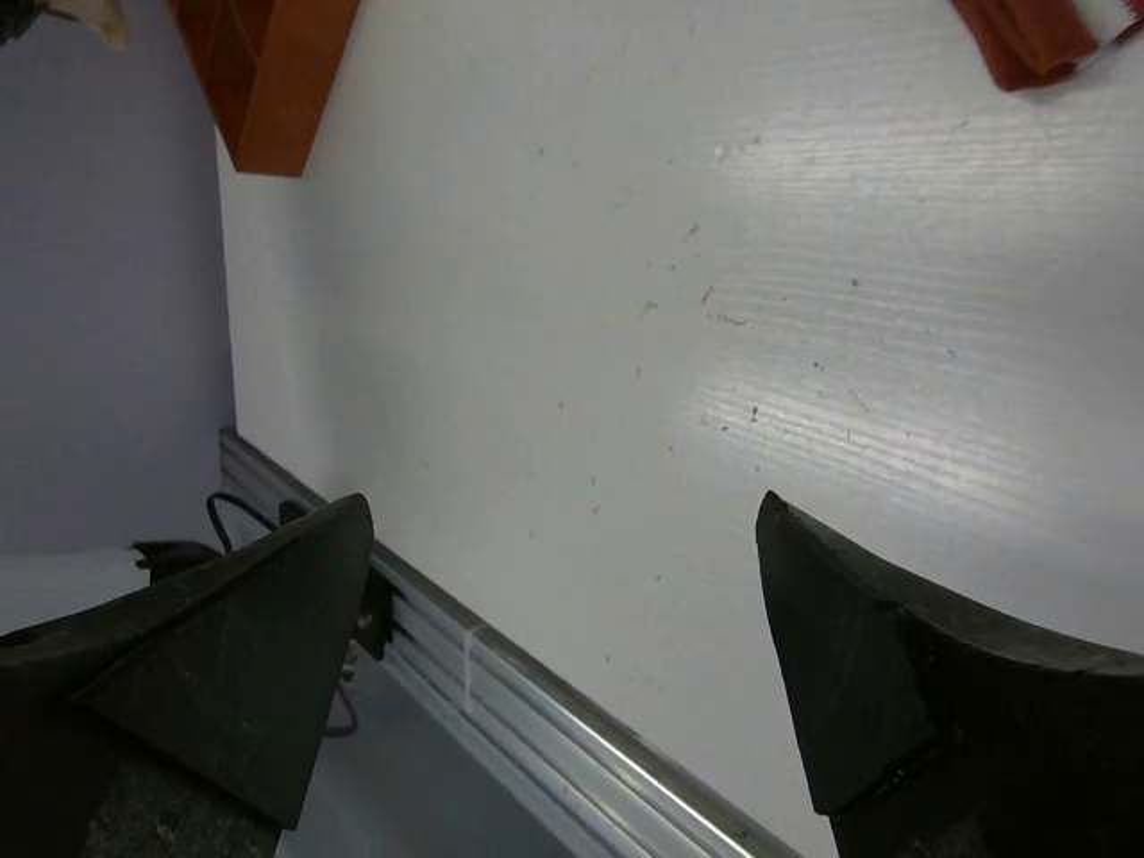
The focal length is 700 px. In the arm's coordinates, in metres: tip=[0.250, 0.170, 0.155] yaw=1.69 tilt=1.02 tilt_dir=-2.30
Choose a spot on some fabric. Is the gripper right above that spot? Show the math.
Fabric: at (1034, 43)
Spot straight below the gripper: (872, 429)
Gap right in the picture ~ 0.043 m
Gap up in the picture ~ 0.111 m
Picture right, in the arm's axes = (cos(yaw), sin(yaw)) = (cos(1.69), sin(1.69)) = (-0.119, 0.993)
Picture up, in the arm's axes = (-sin(yaw), cos(yaw)) = (-0.993, -0.119)
Move = gap right * picture right + gap up * picture up = 0.043 * (-0.119, 0.993) + 0.111 * (-0.993, -0.119) = (-0.115, 0.029) m
New position = tip + move = (0.250, 0.170) + (-0.115, 0.029) = (0.135, 0.199) m
Distance to move = sqrt((-0.115)**2 + 0.029**2) = 0.119 m
Lined up (within 0.02 m)? 0.119 >= 0.02, so no
